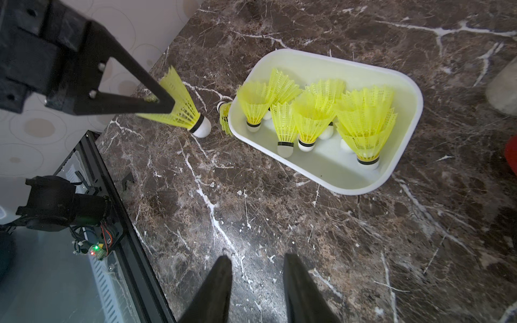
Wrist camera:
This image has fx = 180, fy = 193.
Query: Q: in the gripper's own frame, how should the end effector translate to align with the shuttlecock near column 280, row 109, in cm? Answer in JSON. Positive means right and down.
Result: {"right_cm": 3.4, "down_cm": -2.8}
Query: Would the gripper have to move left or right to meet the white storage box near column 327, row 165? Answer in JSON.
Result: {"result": "right"}
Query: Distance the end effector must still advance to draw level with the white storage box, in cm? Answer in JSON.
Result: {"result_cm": 18.9}
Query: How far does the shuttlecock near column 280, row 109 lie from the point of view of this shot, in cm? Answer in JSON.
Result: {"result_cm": 28.2}
